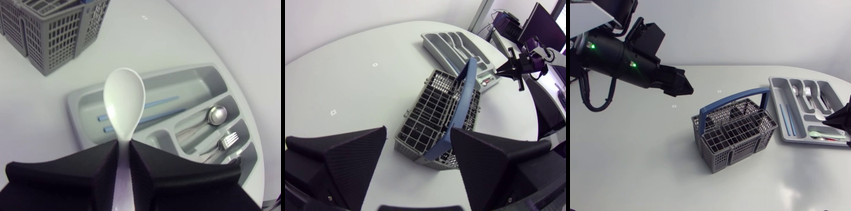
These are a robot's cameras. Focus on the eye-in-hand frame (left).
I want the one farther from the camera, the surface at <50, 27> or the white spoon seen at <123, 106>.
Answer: Comparing the surface at <50, 27> with the white spoon seen at <123, 106>, the object at greater depth is the surface at <50, 27>.
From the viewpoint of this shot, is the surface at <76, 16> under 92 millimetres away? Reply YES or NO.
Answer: NO
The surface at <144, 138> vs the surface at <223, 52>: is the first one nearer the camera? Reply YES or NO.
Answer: YES
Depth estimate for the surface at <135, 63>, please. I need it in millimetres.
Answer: By my estimate, the surface at <135, 63> is 322 millimetres from the camera.
